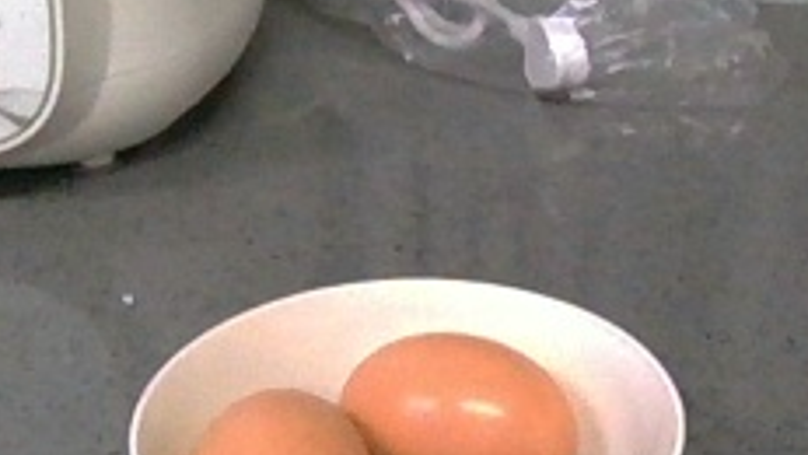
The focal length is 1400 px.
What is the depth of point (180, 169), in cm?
53.4
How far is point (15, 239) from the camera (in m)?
0.48
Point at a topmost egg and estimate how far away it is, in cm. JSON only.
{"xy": [438, 400], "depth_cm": 32.2}
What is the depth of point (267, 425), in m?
0.30
